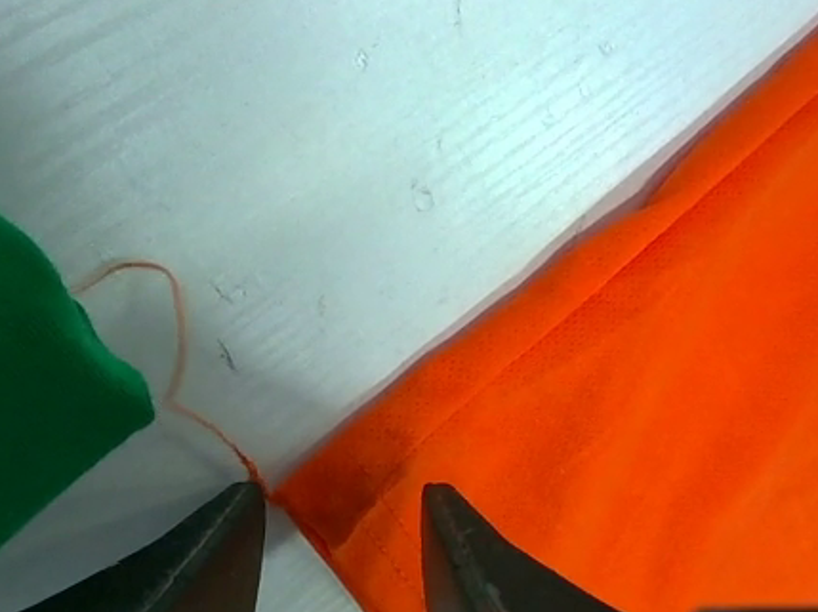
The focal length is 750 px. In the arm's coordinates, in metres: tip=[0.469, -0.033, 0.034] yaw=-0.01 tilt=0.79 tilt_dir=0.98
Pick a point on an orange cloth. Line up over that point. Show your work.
Orange cloth: at (725, 410)
Going straight down, the gripper lands at: (322, 484)
Error right in the picture ≈ 0.124 m
Error up in the picture ≈ 0.003 m
Picture right, in the arm's axes = (cos(yaw), sin(yaw)) = (cos(-0.01), sin(-0.01)) = (1.000, -0.010)
Picture up, in the arm's axes = (-sin(yaw), cos(yaw)) = (0.010, 1.000)
Move = error right * picture right + error up * picture up = 0.124 * (1.000, -0.010) + 0.003 * (0.010, 1.000) = (0.124, 0.002) m
Target = tip + move = (0.469, -0.033) + (0.124, 0.002) = (0.593, -0.031) m
Length of the move = sqrt(0.124^2 + 0.002^2) = 0.124 m
Lined up already (within 0.02 m)? 0.124 >= 0.02, so no
